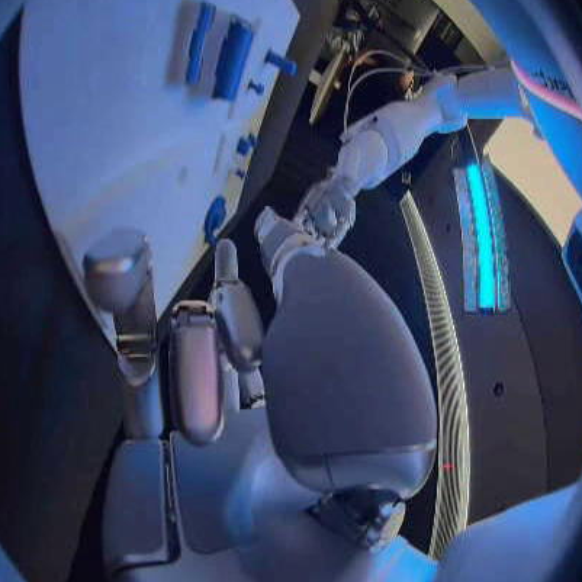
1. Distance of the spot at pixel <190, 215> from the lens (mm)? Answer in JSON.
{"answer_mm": 239}
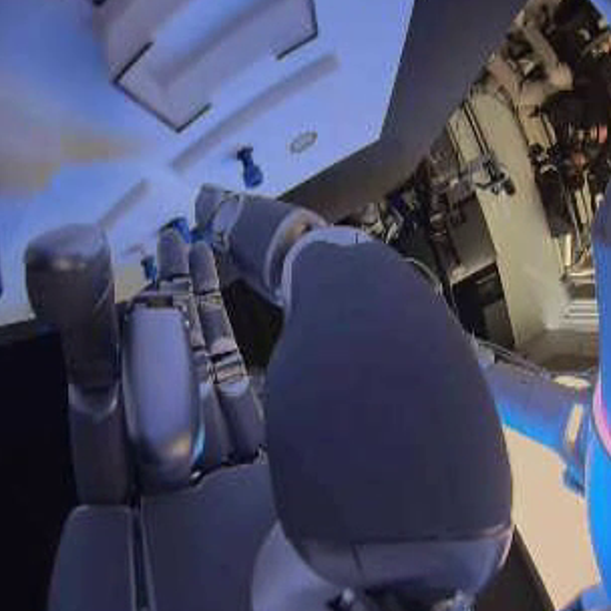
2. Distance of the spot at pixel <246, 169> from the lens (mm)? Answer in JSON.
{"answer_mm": 165}
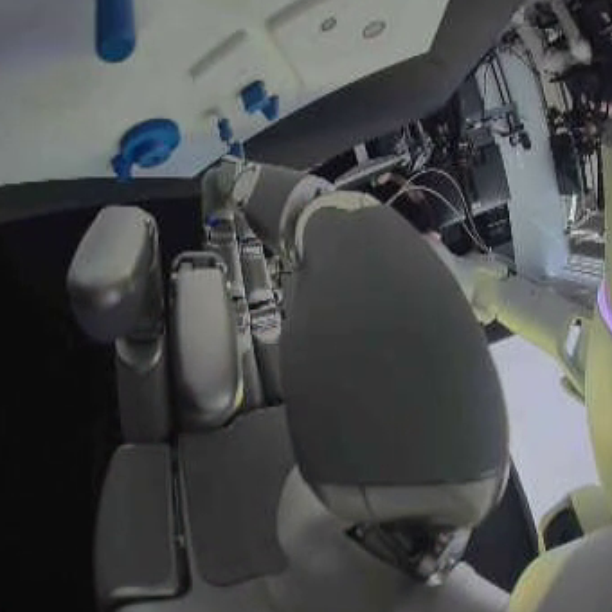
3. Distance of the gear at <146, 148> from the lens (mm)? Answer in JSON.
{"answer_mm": 182}
